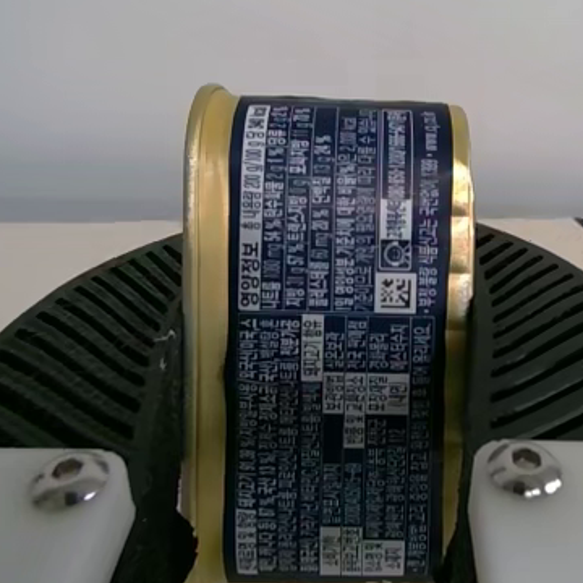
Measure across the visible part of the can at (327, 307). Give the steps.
Real size ≈ 8.1 cm
Opposite edges: (326, 581), (329, 98)
Apparent size = √((329 − 326)² + (581 − 98)²) = 483 px
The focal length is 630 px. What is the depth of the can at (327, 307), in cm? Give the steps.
Depth = focal length × real size ÷ apparent size = 630 × 8.1 ÷ 483 = 10.6 cm
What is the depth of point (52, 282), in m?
0.34
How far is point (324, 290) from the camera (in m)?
0.10
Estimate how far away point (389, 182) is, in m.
0.10
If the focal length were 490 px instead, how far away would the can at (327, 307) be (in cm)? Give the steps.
Depth = focal length × real size ÷ apparent size = 490 × 8.1 ÷ 483 = 8.2 cm
